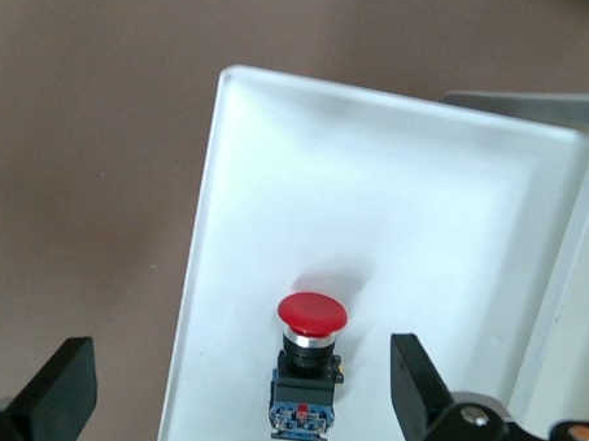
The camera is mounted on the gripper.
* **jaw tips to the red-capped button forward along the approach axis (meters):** 0.106
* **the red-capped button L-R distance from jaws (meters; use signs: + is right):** 0.032
